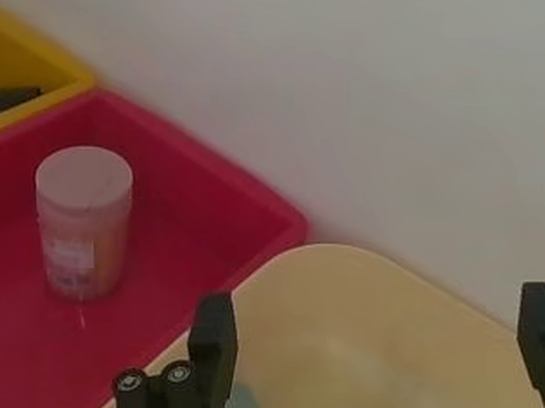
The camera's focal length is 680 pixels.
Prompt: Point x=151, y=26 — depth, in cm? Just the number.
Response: 43.6

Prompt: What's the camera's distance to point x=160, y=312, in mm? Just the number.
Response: 419

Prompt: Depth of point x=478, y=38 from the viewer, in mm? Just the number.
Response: 299

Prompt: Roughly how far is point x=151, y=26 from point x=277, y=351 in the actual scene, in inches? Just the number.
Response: 8.5

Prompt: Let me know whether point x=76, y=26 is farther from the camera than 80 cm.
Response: no

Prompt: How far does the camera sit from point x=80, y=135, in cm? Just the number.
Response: 45.5

